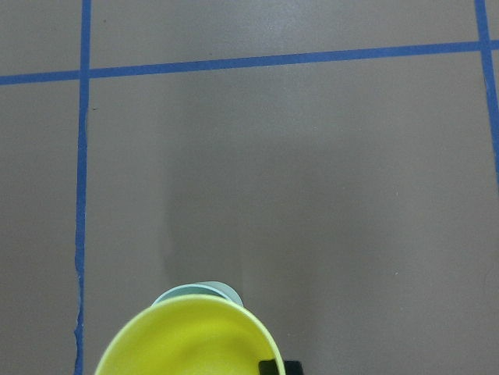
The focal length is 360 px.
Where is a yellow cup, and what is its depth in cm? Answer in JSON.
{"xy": [191, 333], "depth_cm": 19.6}
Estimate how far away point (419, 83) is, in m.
0.35
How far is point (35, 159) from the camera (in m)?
0.36
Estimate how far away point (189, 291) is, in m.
0.26
